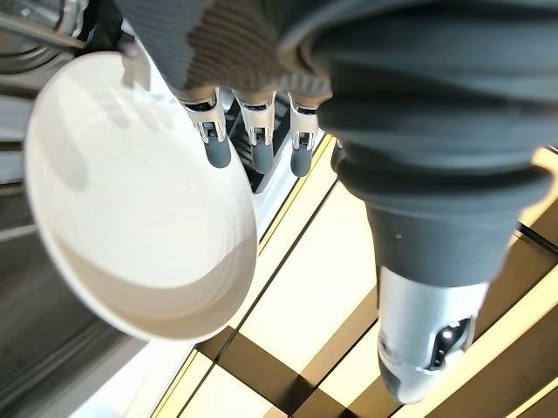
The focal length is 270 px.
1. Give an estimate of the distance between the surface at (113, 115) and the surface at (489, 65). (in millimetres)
222 mm.
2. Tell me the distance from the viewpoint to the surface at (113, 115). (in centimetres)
19 cm.
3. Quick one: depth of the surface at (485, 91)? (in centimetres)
4 cm.
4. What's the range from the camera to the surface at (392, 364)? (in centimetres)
8 cm.
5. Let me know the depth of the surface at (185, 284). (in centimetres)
23 cm.
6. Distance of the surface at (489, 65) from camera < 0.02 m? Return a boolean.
False
